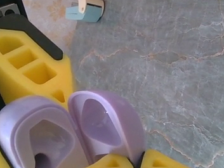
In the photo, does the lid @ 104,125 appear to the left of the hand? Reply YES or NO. YES
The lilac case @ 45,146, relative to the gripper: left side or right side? left
